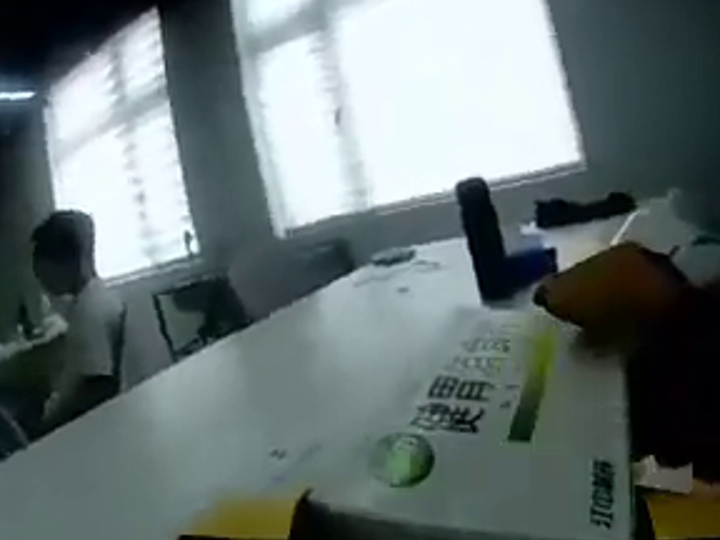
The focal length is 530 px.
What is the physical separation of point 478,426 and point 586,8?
8.091 feet

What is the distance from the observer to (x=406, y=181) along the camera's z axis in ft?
8.86

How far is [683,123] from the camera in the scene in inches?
76.19

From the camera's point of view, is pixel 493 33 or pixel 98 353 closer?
pixel 98 353

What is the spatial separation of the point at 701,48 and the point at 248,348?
84.56 inches

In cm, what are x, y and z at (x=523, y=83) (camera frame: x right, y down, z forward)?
(73.9, -87.5, 228.8)

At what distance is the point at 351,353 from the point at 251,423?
237 millimetres

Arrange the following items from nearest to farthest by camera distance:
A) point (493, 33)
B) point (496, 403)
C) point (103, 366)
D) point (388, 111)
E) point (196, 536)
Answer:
point (196, 536) < point (496, 403) < point (103, 366) < point (493, 33) < point (388, 111)

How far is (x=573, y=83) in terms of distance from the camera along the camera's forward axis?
2.15 metres

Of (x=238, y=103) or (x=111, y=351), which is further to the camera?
(x=238, y=103)

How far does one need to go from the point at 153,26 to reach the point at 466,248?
2956mm

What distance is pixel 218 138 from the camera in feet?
10.35

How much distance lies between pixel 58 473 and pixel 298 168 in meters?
2.52

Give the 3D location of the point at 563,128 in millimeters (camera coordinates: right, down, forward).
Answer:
(917, -654, 2247)

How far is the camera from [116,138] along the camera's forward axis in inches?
144.48

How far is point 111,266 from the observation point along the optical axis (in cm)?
397.4

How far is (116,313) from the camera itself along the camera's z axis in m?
1.73

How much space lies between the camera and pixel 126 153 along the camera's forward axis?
3641mm

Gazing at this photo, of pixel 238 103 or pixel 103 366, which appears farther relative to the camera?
pixel 238 103

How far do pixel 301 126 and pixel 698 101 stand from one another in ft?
6.81

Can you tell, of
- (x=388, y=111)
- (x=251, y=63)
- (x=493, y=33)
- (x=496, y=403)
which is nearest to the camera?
(x=496, y=403)

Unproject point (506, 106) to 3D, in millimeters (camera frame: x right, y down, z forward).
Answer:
(671, -777, 2358)

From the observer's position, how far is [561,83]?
2199 millimetres
